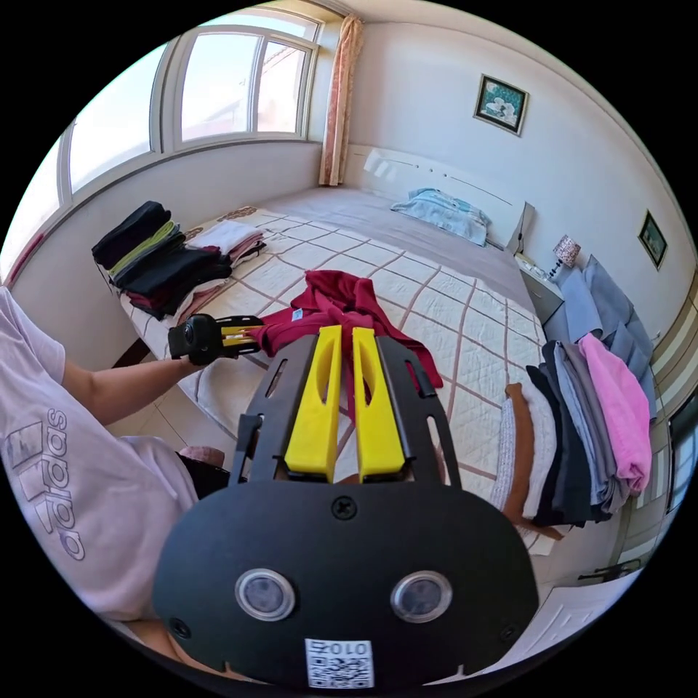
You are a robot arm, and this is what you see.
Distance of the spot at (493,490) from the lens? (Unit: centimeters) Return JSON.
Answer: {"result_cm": 32.9}
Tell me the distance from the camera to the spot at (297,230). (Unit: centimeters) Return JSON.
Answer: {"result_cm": 95.9}
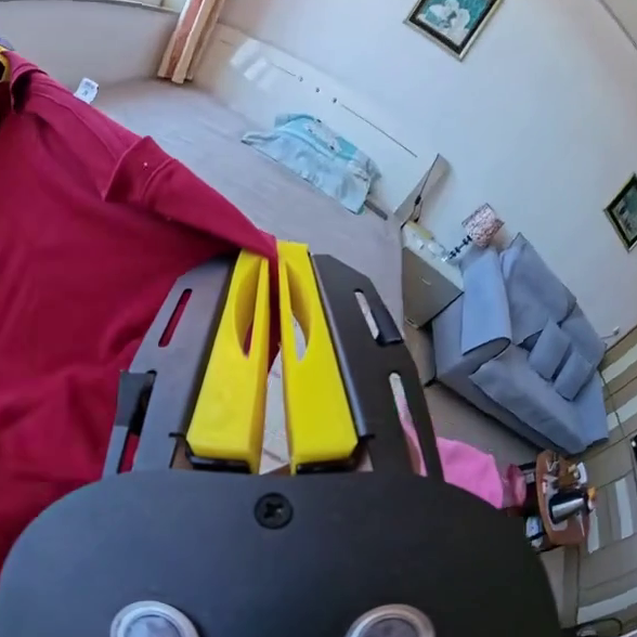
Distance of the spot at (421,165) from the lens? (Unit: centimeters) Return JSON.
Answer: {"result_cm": 202.1}
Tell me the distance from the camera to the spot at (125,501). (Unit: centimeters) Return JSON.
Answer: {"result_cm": 4.4}
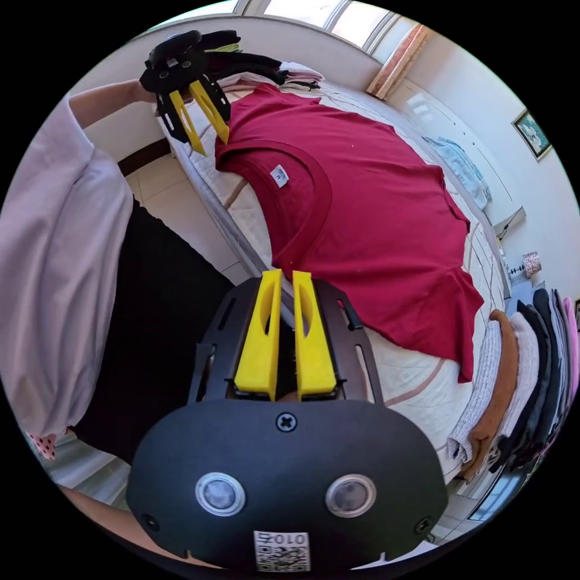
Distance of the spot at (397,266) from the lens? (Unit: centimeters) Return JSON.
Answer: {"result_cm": 19.6}
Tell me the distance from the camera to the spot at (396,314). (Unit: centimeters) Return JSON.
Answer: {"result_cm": 18.9}
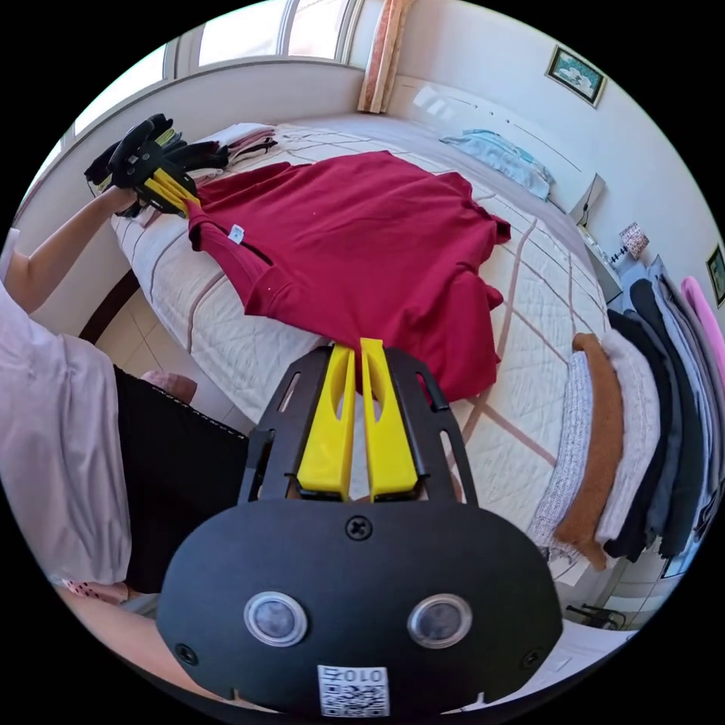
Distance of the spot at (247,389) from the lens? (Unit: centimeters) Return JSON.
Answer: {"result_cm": 26.2}
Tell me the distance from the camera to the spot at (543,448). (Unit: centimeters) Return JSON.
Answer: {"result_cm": 22.7}
